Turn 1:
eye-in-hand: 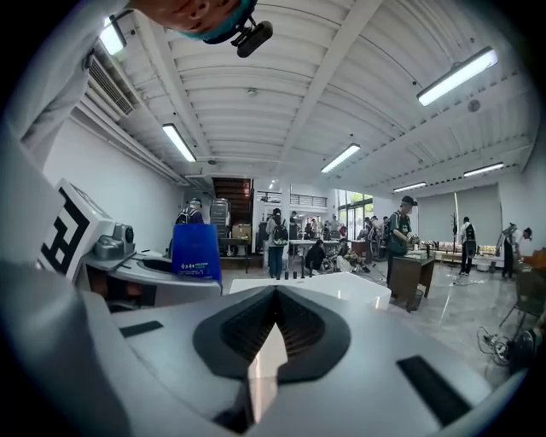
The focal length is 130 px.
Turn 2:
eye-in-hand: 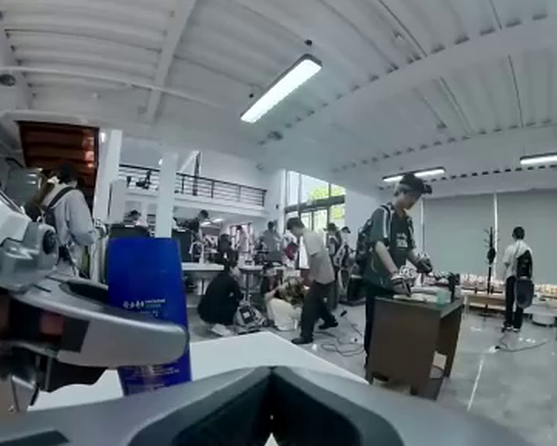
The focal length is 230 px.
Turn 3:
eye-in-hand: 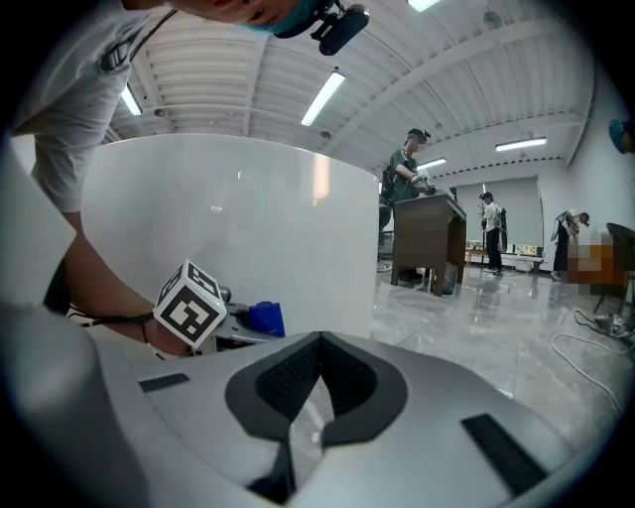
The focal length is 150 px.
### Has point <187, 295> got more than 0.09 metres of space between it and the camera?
Yes

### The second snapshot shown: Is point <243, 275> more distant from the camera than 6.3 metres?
No

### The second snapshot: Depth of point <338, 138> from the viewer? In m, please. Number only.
3.72

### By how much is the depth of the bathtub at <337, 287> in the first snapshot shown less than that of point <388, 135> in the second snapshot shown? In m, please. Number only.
2.22

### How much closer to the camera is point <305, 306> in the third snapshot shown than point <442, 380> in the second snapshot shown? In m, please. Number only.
0.86

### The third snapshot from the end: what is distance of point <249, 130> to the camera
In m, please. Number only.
2.08

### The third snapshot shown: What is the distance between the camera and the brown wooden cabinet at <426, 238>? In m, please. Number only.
1.03

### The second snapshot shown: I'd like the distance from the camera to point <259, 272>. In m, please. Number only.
3.51

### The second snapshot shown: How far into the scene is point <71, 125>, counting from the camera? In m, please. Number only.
2.71

